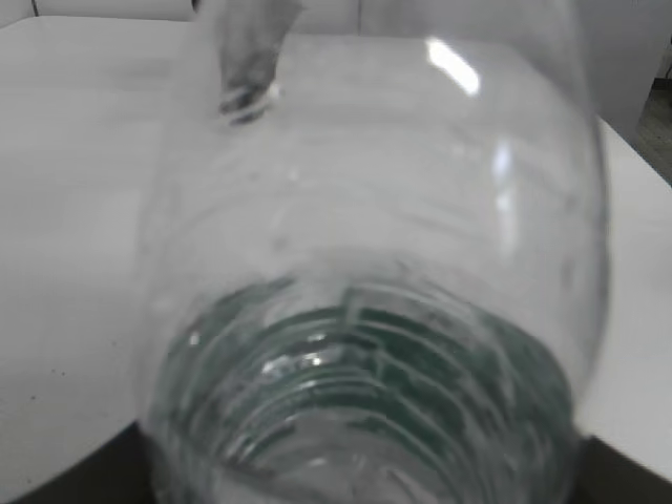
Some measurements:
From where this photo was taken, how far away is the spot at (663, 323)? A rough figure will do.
226 millimeters
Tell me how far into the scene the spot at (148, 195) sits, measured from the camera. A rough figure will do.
290 millimeters
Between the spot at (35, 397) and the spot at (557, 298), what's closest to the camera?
the spot at (35, 397)
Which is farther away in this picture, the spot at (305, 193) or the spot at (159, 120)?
the spot at (159, 120)
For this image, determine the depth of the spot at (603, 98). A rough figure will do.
624 millimeters
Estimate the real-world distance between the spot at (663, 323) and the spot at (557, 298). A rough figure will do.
45 millimeters
